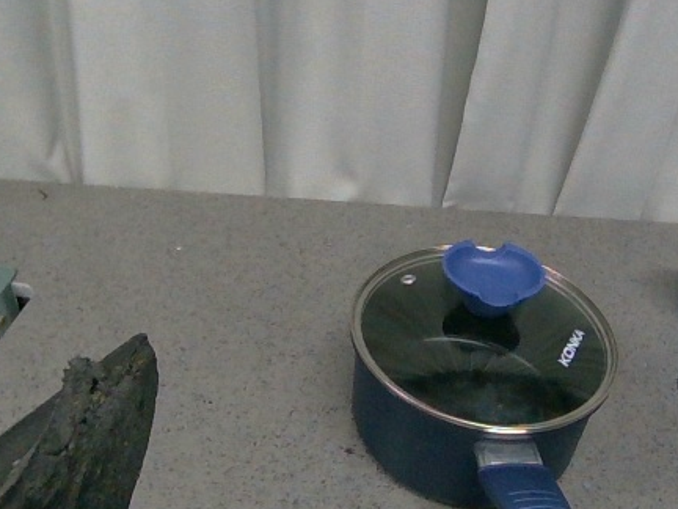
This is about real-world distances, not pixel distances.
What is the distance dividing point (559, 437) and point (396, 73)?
1.273 ft

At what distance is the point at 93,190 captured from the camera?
2.302 ft

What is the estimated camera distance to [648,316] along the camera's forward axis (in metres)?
0.566

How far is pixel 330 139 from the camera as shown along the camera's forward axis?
671 mm

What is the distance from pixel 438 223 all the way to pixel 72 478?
2.036 feet

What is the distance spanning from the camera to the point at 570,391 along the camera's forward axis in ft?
1.198

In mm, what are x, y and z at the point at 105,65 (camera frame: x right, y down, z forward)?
(-235, -191, 632)

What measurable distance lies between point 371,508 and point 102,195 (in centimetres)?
46.8

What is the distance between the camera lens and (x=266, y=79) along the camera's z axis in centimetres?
64.6

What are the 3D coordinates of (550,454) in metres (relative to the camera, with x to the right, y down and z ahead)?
(0.121, 0.115, 0.357)

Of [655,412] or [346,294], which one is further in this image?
[346,294]

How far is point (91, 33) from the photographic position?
615mm

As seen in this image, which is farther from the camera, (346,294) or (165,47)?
(165,47)

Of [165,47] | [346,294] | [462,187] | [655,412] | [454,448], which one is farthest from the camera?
[462,187]

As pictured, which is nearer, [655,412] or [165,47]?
[655,412]

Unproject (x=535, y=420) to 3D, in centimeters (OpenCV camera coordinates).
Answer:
(11.0, 9.2, 34.7)

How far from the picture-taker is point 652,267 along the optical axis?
2.055 ft

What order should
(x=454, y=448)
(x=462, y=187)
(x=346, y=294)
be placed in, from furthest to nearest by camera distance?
(x=462, y=187)
(x=346, y=294)
(x=454, y=448)

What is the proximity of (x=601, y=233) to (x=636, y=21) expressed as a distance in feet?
0.733

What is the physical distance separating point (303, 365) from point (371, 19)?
32.4 centimetres

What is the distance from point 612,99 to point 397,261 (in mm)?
320

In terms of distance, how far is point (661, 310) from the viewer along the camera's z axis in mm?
575

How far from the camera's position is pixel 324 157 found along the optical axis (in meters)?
0.685
